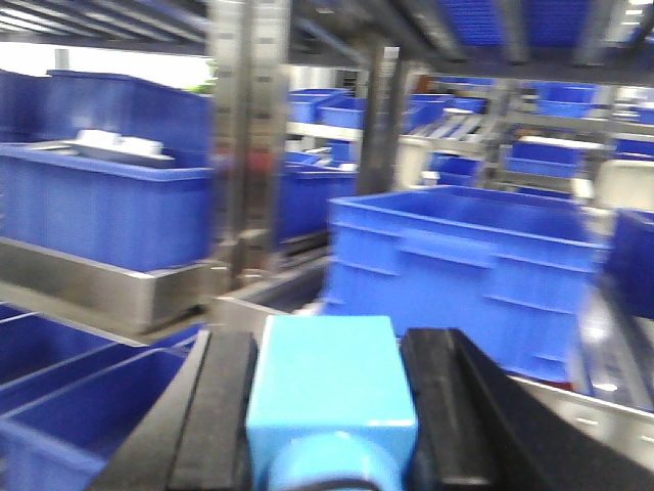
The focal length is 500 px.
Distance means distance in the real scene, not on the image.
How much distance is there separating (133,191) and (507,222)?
0.70 metres

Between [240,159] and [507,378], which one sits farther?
[240,159]

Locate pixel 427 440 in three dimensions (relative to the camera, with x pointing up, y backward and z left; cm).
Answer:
(-3.6, -8.6, -1.8)

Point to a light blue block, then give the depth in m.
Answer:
[332, 385], 0.095 m

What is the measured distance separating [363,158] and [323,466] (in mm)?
1120

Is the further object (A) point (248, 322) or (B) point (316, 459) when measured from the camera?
(A) point (248, 322)

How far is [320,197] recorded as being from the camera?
1.10 m

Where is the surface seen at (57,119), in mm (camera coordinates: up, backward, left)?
(239, -1088, 557)

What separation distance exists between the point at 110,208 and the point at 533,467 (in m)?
0.73

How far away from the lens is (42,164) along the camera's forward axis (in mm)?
768

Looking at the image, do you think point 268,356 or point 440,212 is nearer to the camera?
point 268,356

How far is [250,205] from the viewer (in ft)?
2.41

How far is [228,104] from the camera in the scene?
70.9 centimetres

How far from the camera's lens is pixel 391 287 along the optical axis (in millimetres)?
626

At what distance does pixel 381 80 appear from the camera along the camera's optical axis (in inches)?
43.40

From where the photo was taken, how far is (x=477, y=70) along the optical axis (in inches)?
45.45

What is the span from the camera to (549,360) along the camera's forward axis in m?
0.56

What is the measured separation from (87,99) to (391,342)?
43.59 inches
